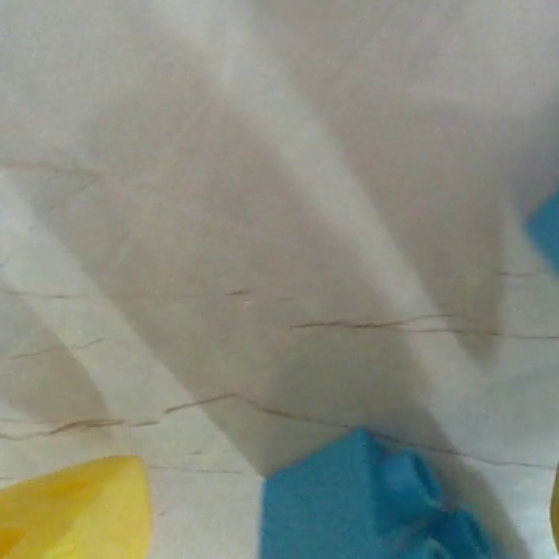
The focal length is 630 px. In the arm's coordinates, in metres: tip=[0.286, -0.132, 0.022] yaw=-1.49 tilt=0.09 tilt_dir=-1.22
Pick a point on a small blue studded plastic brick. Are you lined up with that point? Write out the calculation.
Small blue studded plastic brick: at (324, 529)
Where the gripper would land: (351, 488)
Offset right in the image ≈ -0.005 m
Offset up in the image ≈ 0.002 m
Image right, in the arm's axes = (cos(yaw), sin(yaw)) = (cos(-1.49), sin(-1.49)) = (0.081, -0.997)
Image up, in the arm's axes = (-sin(yaw), cos(yaw)) = (0.997, 0.081)
Move = offset right × image right + offset up × image up = -0.005 × (0.081, -0.997) + 0.002 × (0.997, 0.081) = (0.002, 0.005) m
New position = tip + move = (0.286, -0.132) + (0.002, 0.005) = (0.288, -0.127) m
Length of the move = √(0.002² + 0.005²) = 0.005 m
Lined up (within 0.02 m)? 0.005 < 0.02, so yes
